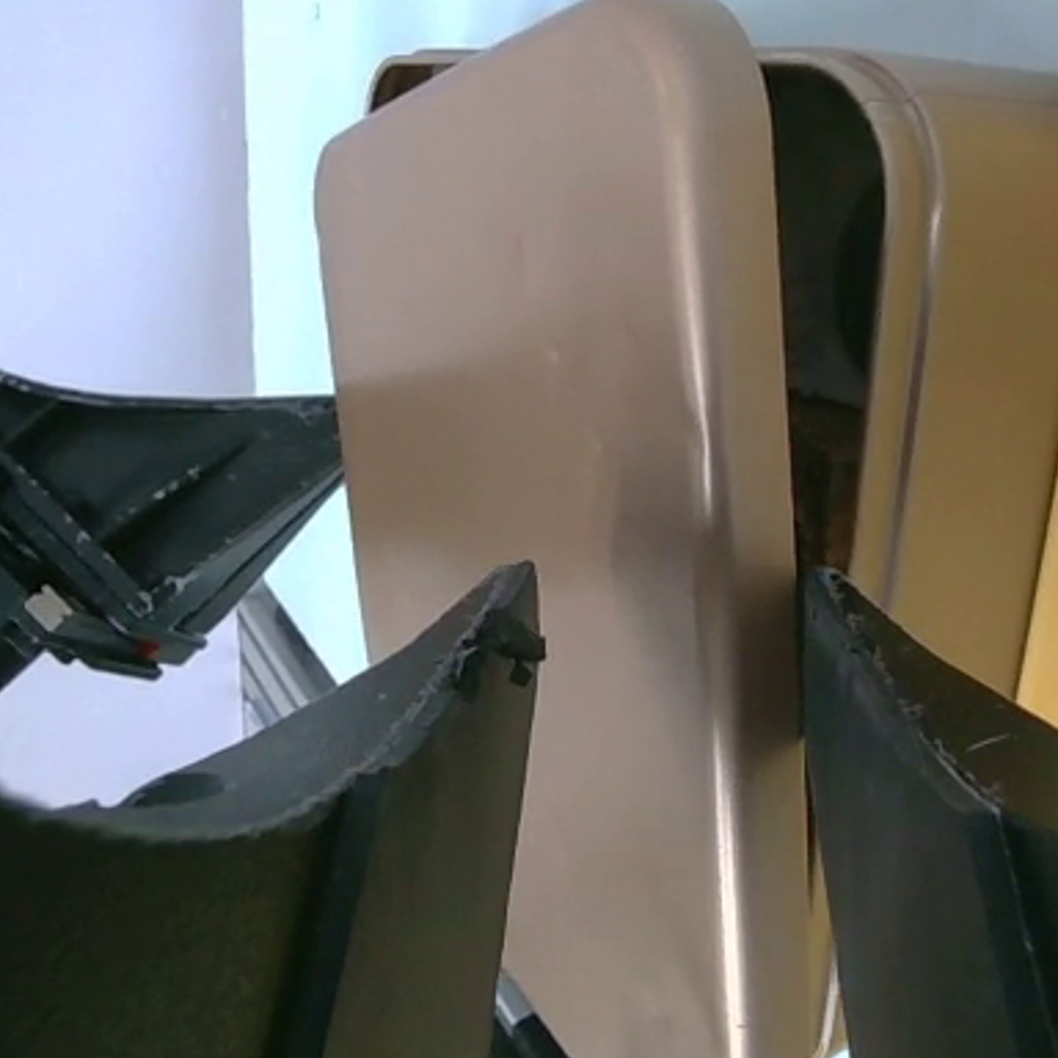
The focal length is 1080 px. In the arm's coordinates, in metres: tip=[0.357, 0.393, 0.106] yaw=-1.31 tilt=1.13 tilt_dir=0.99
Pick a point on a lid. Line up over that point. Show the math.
Lid: pixel (546, 227)
Where the gripper would land: (664, 583)
Error right in the image ≈ -0.021 m
Error up in the image ≈ 0.049 m
Image right, in the arm's axes = (cos(yaw), sin(yaw)) = (cos(-1.31), sin(-1.31)) = (0.258, -0.966)
Image up, in the arm's axes = (-sin(yaw), cos(yaw)) = (0.966, 0.258)
Move = error right · image right + error up · image up = -0.021 · (0.258, -0.966) + 0.049 · (0.966, 0.258) = (0.042, 0.033) m
Goal = tip + move = (0.357, 0.393) + (0.042, 0.033) = (0.399, 0.426) m
Distance to move = √(0.042² + 0.033²) = 0.053 m
Lined up before the move (within 0.02 m)? 0.053 ≥ 0.02, so no
